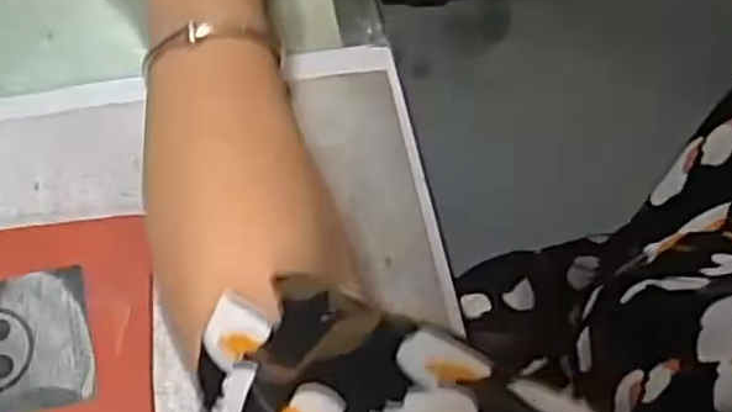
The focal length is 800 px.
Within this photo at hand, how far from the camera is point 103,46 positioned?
1.364ft

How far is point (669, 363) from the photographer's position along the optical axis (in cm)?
21.7

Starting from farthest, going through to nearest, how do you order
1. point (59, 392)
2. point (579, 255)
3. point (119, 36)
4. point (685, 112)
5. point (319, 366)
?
point (685, 112), point (579, 255), point (119, 36), point (59, 392), point (319, 366)

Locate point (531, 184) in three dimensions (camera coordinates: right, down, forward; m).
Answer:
(0.273, -0.036, 1.371)

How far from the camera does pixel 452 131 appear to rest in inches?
53.31

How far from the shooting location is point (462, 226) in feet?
4.479

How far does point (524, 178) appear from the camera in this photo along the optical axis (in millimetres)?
1369

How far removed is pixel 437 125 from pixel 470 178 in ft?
0.345

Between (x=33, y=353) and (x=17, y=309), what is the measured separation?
0.022 metres

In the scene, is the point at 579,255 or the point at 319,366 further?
the point at 579,255

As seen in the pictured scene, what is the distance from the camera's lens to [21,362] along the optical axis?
0.326 m

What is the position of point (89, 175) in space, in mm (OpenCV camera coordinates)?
(-134, -15, 375)

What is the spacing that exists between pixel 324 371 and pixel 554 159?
1.212 metres

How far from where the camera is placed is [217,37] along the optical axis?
1.004 feet

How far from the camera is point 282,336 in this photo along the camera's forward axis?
216 mm

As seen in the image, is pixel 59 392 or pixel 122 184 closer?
pixel 59 392

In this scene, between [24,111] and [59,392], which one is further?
[24,111]

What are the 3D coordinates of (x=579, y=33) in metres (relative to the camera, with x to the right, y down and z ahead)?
(0.351, -0.286, 1.376)

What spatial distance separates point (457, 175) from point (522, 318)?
0.894 m

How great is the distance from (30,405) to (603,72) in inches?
47.14

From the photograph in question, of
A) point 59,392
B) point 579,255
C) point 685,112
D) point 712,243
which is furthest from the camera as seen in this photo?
point 685,112

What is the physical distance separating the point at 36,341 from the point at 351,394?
190 mm

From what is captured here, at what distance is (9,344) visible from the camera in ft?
1.076
